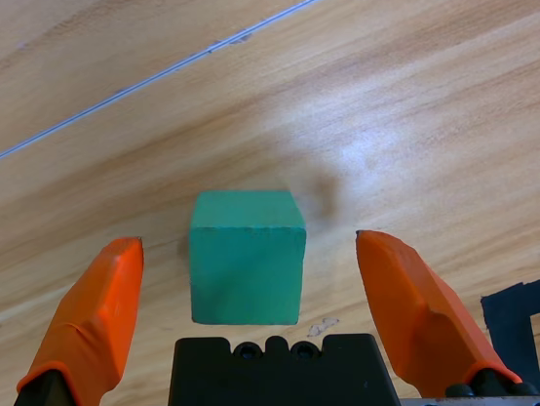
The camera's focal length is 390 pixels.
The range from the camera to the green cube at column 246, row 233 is five inches.
